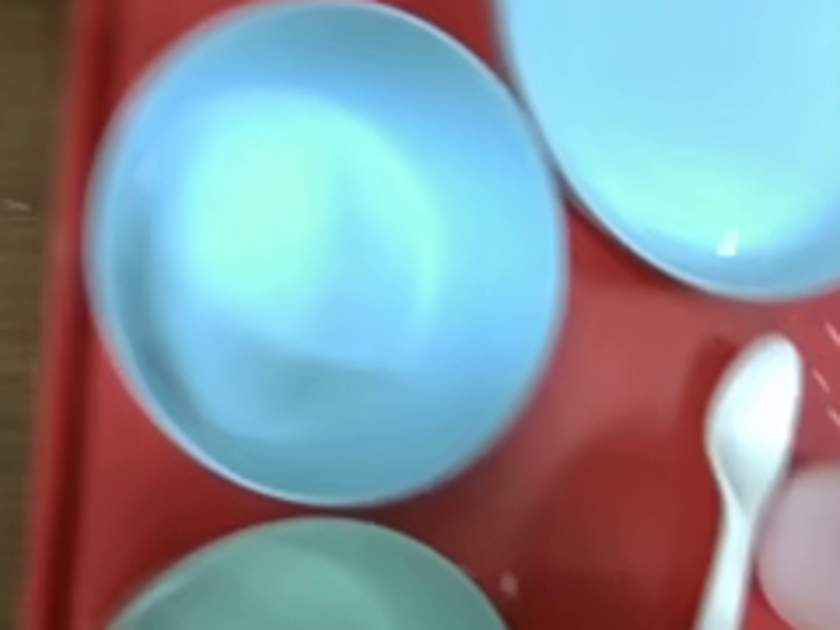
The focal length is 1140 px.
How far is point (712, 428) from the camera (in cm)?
34.8
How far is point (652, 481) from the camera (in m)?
0.349
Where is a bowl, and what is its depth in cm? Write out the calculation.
Location: (320, 215)
Opposite edges: (105, 140), (543, 359)
Apparent size = sqrt((543 - 105)^2 + (359 - 140)^2) = 490 px
Real size ≈ 12.1 cm
Distance from the camera = focal length * real size / apparent size = 1140 * 12.1 / 490 = 28.2 cm
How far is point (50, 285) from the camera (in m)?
0.288
